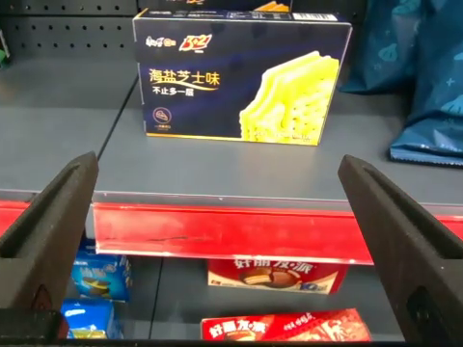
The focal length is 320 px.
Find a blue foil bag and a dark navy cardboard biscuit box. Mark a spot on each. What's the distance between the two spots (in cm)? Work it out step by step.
Blue foil bag: at (450, 78), depth ≈ 27.6 cm
Dark navy cardboard biscuit box: at (243, 78), depth ≈ 28.8 cm
Gap in the image plane ≈ 18.3 cm
Depth gap = 28.8 − 27.6 = 1.2 cm
Straight-line distance = √(gap in the image plane² + depth gap²) = √(18.3² + 1.2²) = 18.3 cm
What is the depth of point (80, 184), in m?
0.10
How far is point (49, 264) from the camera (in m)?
0.08
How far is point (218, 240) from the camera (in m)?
0.25
